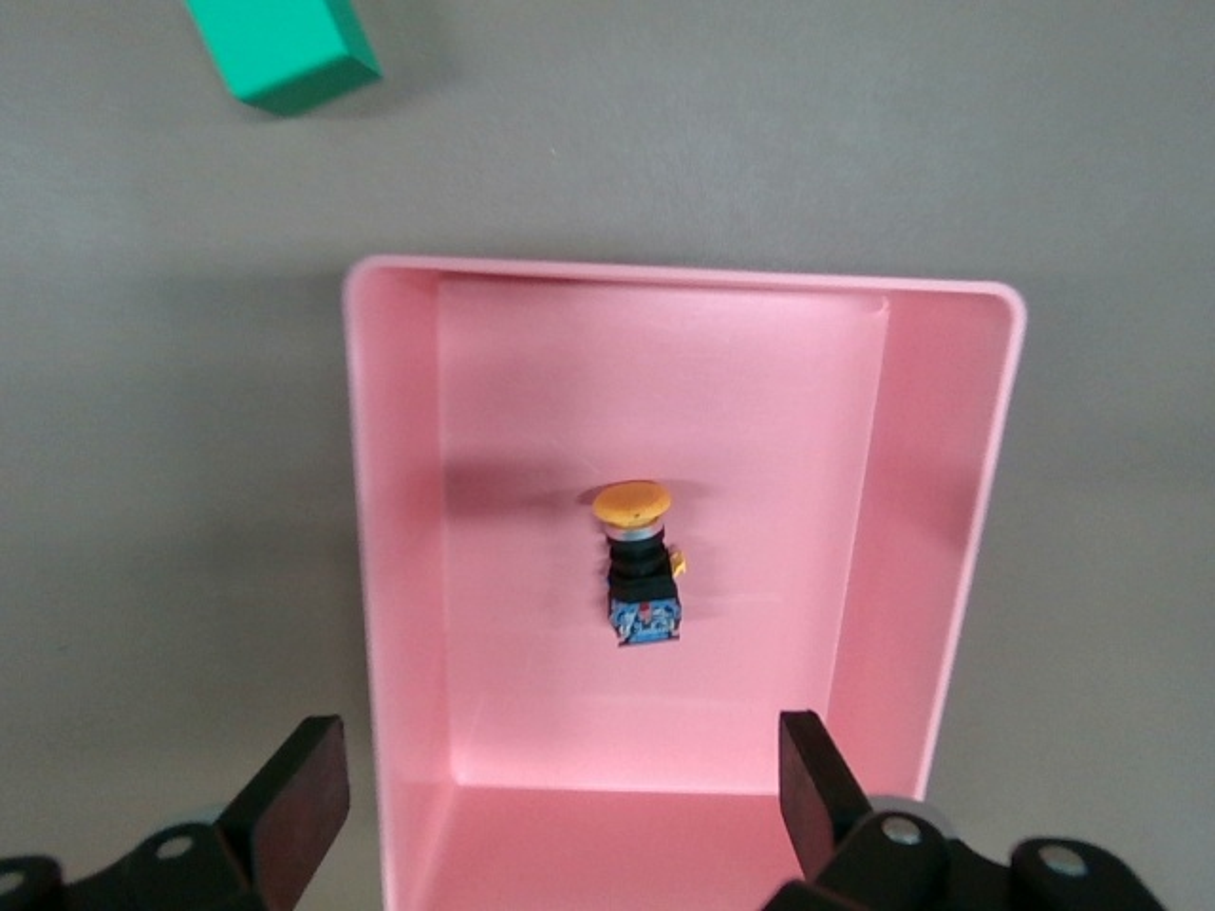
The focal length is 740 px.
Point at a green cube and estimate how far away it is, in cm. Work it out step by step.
Pixel: (289, 55)
Endpoints: (213, 57), (374, 57)
Apparent size = 374 - 213 = 161 px
True size: about 6.3 cm
Distance = focal length * true size / apparent size = 740 * 6.3 / 161 = 29.0 cm
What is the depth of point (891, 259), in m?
0.360
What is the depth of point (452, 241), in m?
0.356
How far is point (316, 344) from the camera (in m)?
0.370
